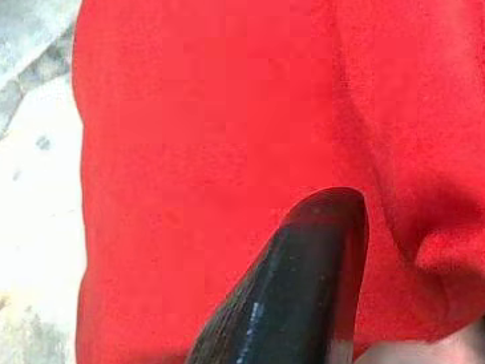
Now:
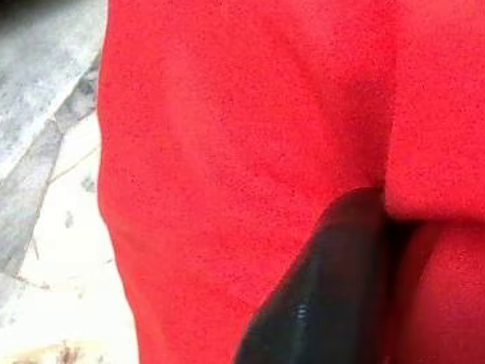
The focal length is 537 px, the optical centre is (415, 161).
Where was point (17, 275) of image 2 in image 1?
out of view
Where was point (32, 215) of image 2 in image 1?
out of view
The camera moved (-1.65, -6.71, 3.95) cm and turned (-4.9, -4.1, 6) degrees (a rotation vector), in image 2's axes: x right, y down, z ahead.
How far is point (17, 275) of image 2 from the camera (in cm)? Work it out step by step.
Match in image 1: out of view, so can't triangulate
Depth by eye: about 67.2 cm
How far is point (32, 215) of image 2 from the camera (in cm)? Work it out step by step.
Match in image 1: out of view, so can't triangulate
Depth by eye: about 70.4 cm
